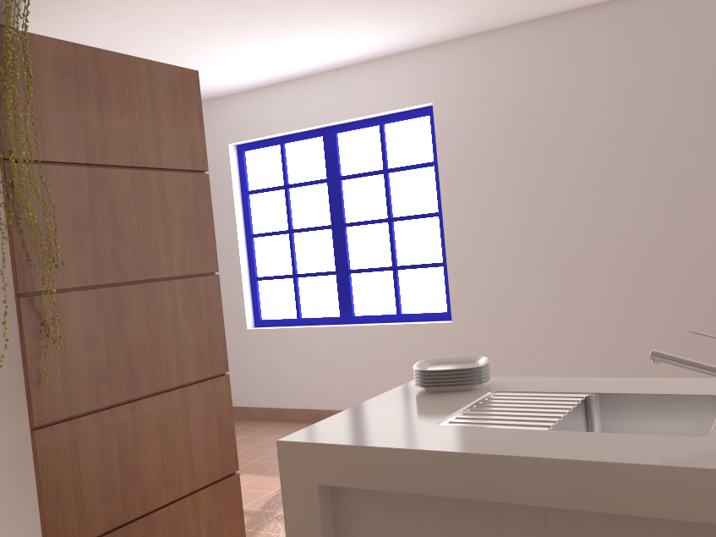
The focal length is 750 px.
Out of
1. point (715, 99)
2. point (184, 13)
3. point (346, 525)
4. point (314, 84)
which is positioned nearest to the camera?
point (346, 525)

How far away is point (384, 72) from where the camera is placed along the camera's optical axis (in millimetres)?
5041

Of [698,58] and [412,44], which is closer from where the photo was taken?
[698,58]

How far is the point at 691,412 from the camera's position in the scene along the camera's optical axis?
1.90 meters

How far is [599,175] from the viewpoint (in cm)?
439

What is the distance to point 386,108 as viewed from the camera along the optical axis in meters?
5.05

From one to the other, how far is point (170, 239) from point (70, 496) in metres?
0.95

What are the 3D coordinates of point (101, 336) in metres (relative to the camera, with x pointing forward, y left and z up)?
(2.44, 0.85, -0.23)

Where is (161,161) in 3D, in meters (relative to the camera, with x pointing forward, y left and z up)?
(2.74, 0.72, 0.39)

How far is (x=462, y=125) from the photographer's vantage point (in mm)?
4788

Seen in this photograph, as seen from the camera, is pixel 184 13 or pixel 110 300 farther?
pixel 184 13

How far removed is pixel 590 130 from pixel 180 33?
2.38 metres

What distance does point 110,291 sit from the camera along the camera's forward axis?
249 cm

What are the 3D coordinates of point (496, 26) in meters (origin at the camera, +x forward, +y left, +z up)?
(4.57, -0.83, 1.46)

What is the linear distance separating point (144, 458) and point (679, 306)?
3.06 meters

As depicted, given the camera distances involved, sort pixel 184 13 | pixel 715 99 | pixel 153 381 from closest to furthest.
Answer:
pixel 153 381 → pixel 184 13 → pixel 715 99

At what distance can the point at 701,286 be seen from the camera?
4.16m

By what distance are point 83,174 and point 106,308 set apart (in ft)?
1.45

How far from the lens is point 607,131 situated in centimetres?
435

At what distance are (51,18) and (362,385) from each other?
304cm

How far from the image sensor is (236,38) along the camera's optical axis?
4.26 metres

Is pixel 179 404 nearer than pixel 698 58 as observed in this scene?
Yes

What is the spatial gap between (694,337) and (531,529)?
10.0 ft
